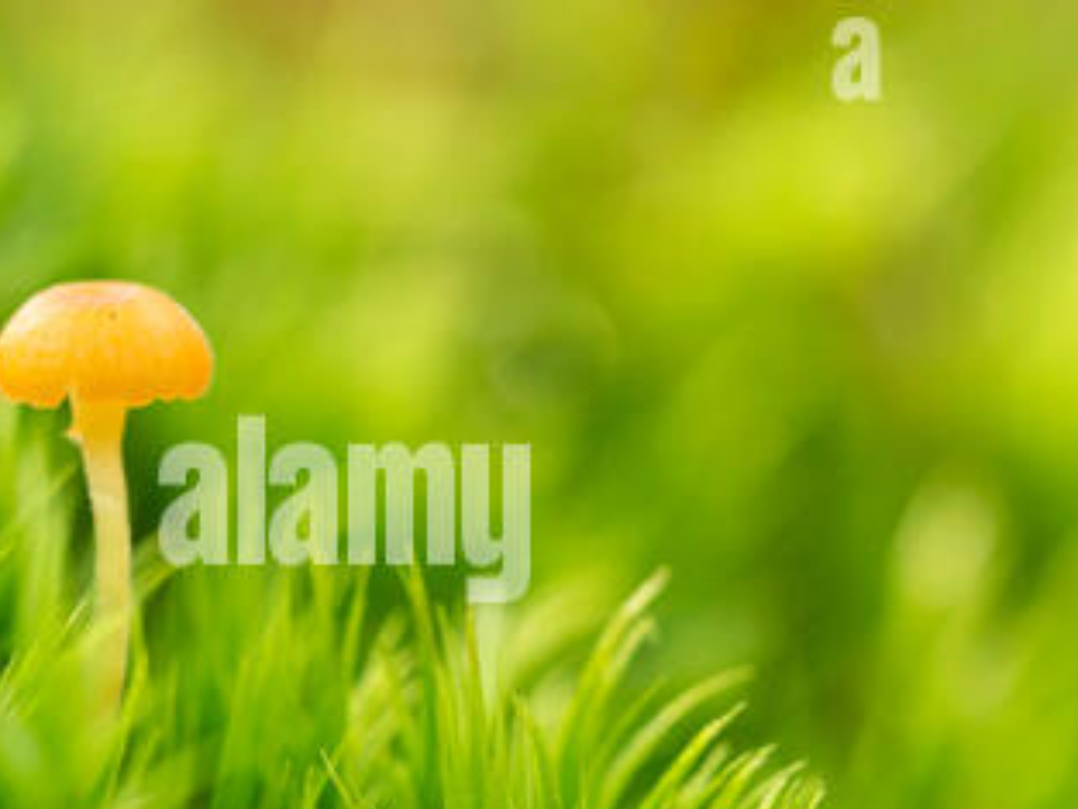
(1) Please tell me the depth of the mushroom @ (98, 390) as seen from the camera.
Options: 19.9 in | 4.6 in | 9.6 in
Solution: 4.6 in
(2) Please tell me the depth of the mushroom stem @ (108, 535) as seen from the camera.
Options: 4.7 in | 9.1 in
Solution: 4.7 in
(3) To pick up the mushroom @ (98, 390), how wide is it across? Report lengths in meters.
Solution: 0.008 m
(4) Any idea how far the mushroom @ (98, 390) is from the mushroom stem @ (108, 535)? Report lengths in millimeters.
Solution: 7 mm
